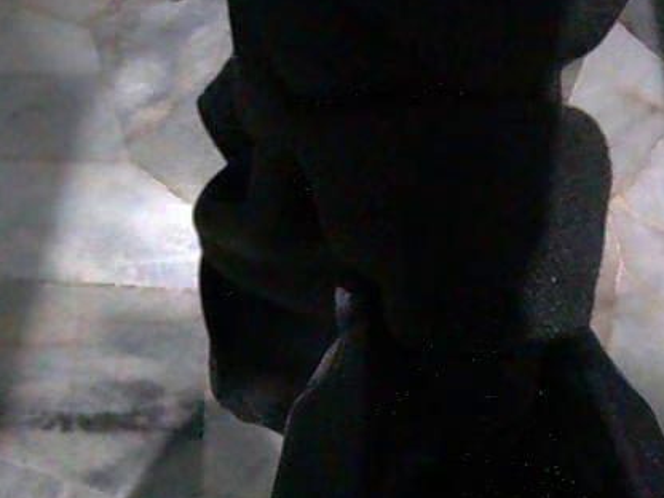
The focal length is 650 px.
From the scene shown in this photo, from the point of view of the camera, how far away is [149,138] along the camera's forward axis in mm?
797

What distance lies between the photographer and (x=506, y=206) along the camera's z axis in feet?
0.212

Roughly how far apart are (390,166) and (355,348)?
21 mm

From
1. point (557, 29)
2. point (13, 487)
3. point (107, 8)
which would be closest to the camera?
point (557, 29)

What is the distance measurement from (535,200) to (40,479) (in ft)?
2.322

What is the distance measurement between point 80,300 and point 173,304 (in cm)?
9.9

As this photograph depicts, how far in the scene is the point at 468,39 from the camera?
63 millimetres

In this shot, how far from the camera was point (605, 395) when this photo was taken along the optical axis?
0.067 metres

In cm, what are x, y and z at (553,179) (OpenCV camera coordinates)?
(2.2, -0.7, 6.4)

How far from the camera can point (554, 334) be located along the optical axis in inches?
2.77

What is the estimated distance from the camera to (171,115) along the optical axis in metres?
0.806

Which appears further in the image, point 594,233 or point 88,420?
point 88,420

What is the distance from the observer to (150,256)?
0.741 metres

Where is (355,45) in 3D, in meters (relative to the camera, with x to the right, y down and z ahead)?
(0.003, -0.022, 0.069)

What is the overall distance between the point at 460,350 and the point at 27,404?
711 millimetres

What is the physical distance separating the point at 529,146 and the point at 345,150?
20 millimetres

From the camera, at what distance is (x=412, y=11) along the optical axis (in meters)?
0.063

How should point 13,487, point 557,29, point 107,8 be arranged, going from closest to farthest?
point 557,29
point 13,487
point 107,8

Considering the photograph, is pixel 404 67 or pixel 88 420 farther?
pixel 88 420

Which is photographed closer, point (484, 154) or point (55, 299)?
point (484, 154)

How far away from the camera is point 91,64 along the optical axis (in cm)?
84.0

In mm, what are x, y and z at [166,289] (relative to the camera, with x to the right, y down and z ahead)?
(-179, 44, 726)
